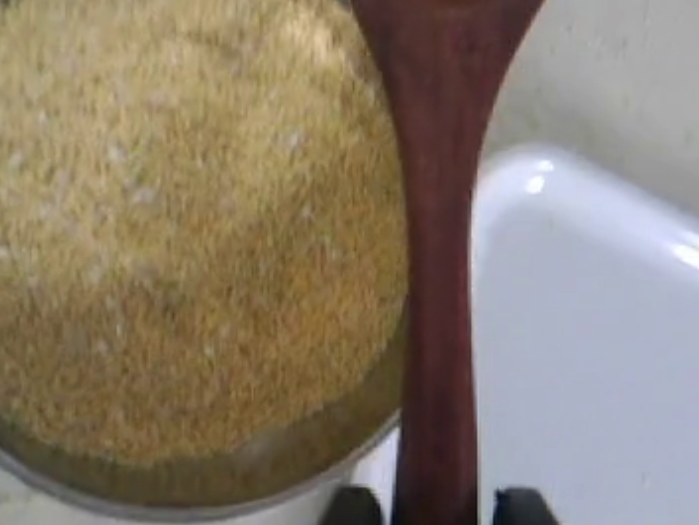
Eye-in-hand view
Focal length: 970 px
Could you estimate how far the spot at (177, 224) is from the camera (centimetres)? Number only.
26.4
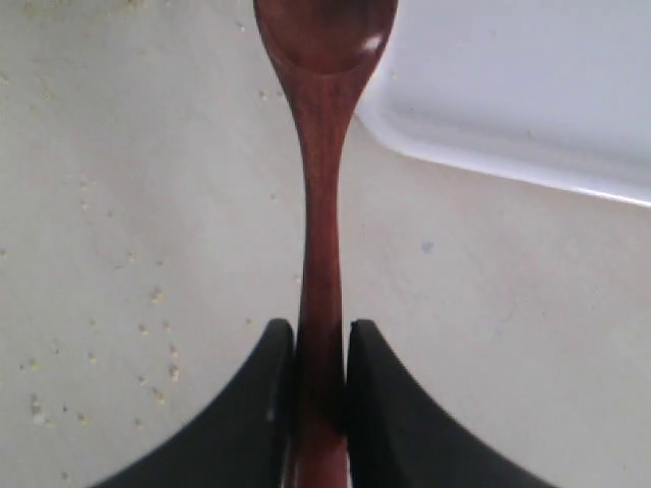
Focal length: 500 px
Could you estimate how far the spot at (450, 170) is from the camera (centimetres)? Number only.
18.7
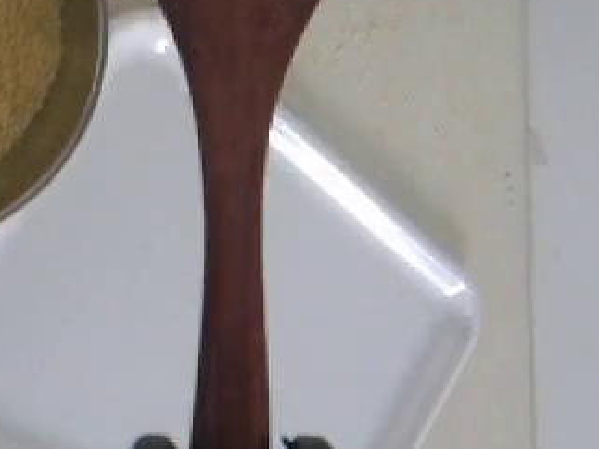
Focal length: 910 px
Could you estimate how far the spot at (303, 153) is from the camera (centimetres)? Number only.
40.7
